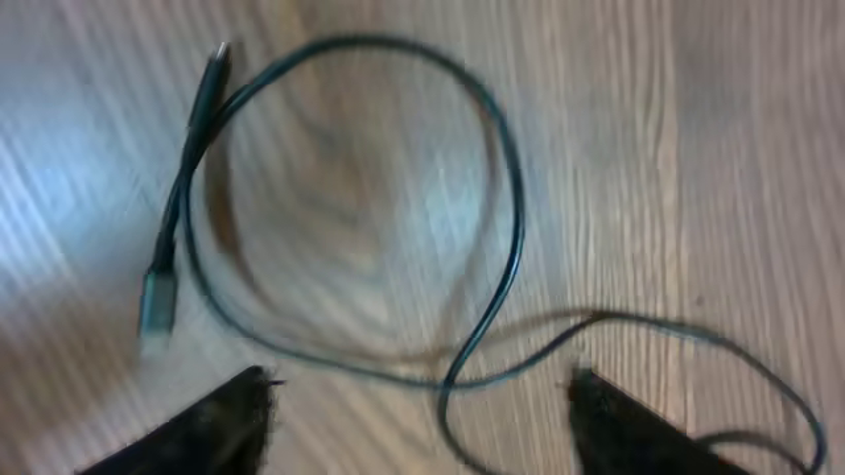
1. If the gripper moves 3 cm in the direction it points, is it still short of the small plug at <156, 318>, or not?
yes
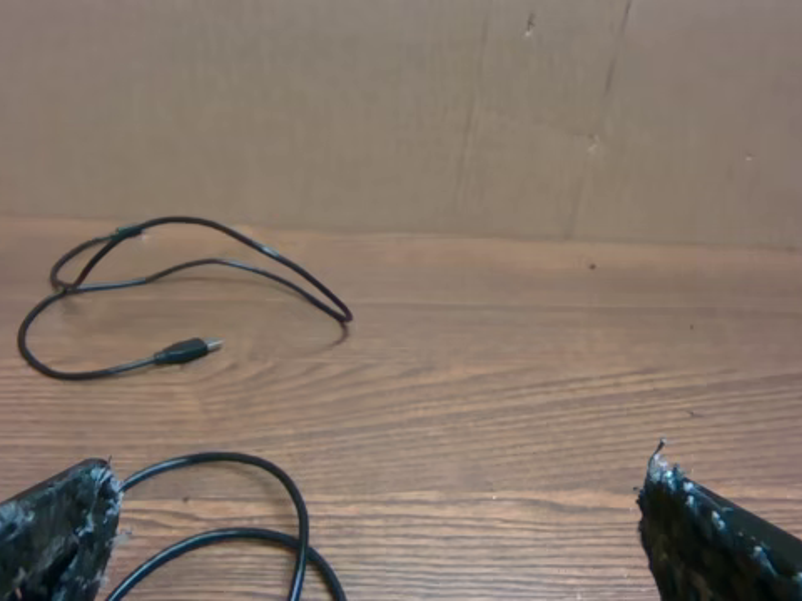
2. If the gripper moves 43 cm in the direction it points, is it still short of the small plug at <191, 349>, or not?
no
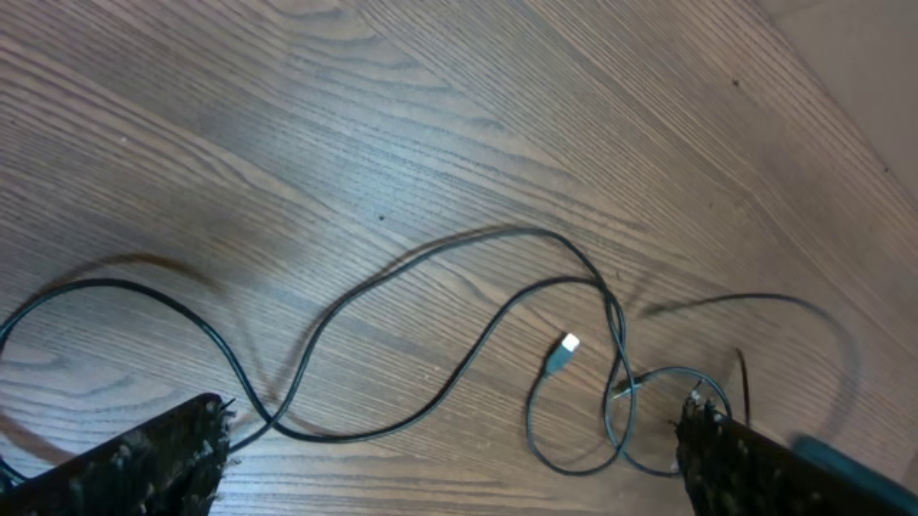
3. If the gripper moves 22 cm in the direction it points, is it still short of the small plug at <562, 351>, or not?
yes
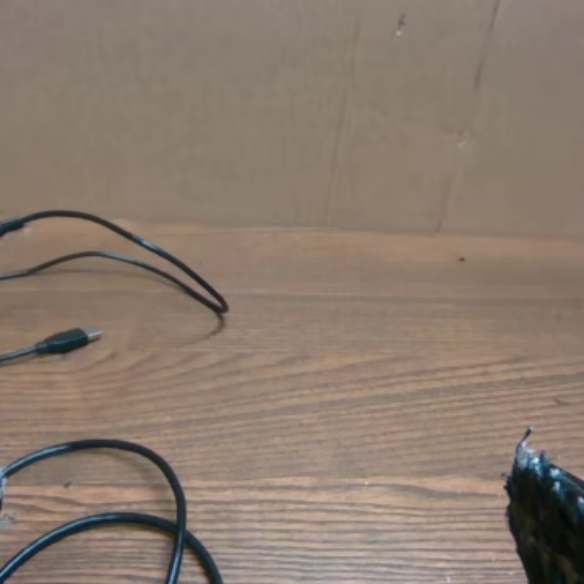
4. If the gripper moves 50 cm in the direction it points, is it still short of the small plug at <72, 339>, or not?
no
